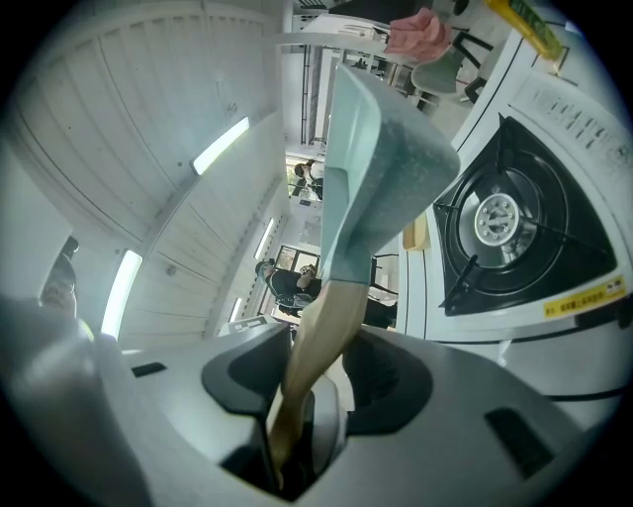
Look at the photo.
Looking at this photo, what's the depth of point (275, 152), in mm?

3457 mm

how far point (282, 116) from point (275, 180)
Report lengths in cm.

174.8 cm

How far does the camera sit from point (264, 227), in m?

3.918 m

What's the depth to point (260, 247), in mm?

3600 mm

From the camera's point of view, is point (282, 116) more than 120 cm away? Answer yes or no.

Yes

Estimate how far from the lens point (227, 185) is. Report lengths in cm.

227.7 cm

